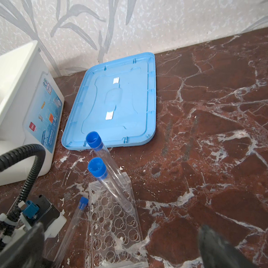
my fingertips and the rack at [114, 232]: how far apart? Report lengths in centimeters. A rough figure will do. It measures 20 cm.
